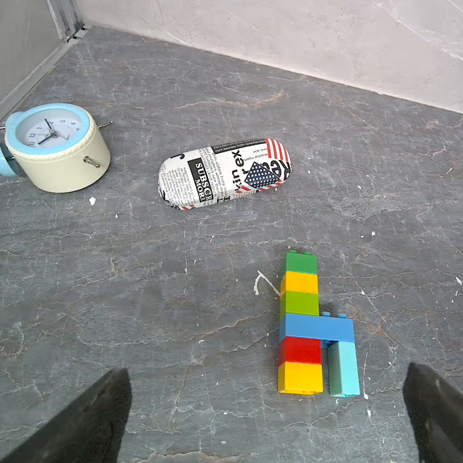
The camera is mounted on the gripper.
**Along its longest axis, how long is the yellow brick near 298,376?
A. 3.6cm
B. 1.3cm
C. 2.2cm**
A. 3.6cm

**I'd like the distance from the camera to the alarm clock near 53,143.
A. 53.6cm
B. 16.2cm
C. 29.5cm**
C. 29.5cm

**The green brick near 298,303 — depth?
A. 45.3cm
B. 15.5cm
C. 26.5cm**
C. 26.5cm

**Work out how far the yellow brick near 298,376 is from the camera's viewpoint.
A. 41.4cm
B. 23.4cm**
B. 23.4cm

